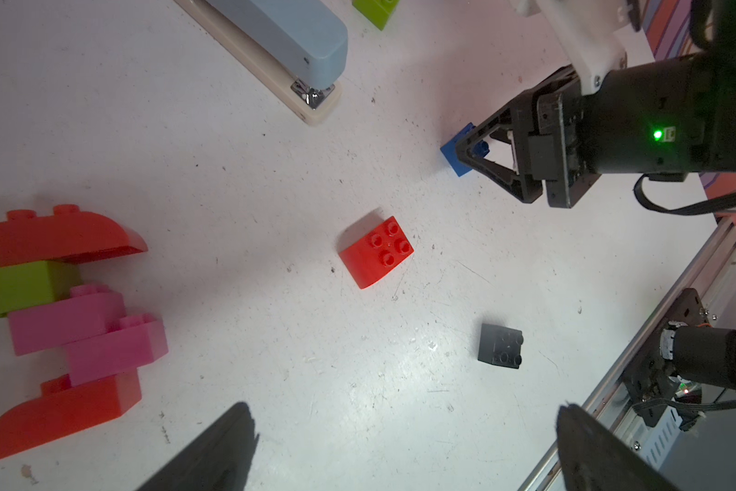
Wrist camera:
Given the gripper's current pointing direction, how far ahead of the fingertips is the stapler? 0.150m
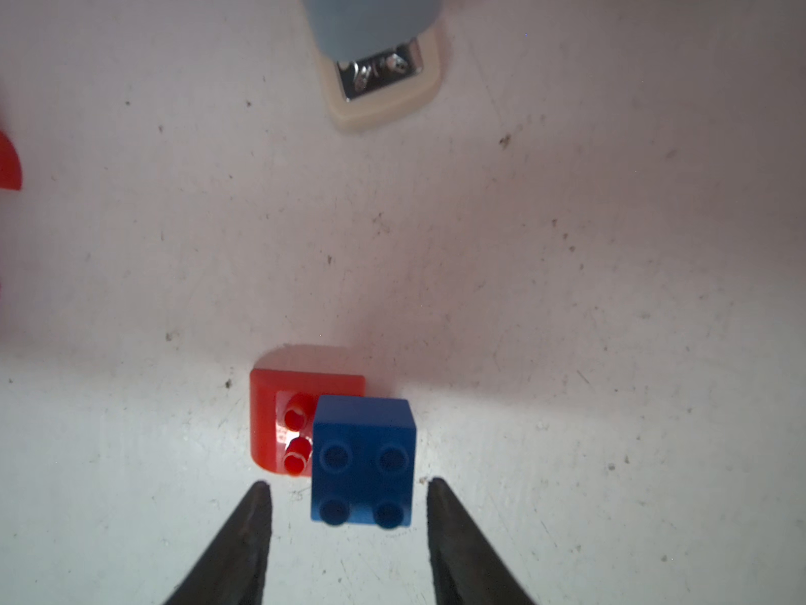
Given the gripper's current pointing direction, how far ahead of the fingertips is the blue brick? 0.009m
